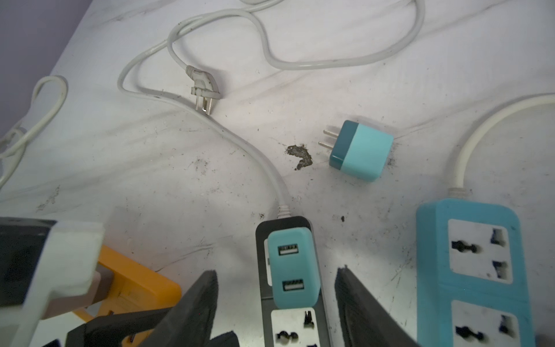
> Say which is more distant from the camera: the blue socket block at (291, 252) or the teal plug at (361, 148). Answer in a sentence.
Comparing the teal plug at (361, 148) and the blue socket block at (291, 252), the more distant object is the teal plug.
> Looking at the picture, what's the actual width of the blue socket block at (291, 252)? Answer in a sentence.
A gripper closing on the blue socket block at (291, 252) needs an opening of about 28 mm.
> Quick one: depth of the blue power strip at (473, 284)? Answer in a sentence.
In this image, the depth of the blue power strip at (473, 284) is roughly 129 mm.
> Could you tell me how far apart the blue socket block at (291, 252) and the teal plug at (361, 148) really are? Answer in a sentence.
A straight line from the blue socket block at (291, 252) to the teal plug at (361, 148) would be 108 mm long.
